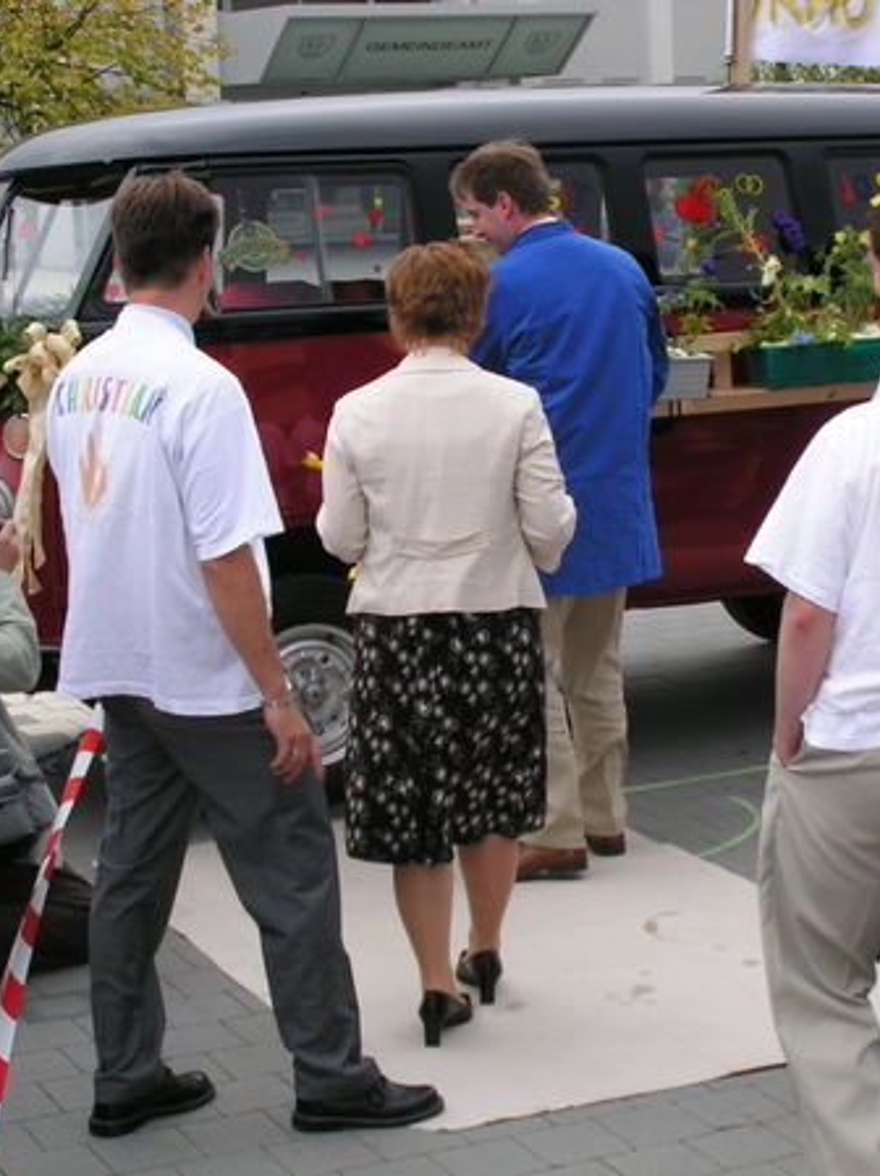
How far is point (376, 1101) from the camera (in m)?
5.017
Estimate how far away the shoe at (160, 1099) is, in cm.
514.2
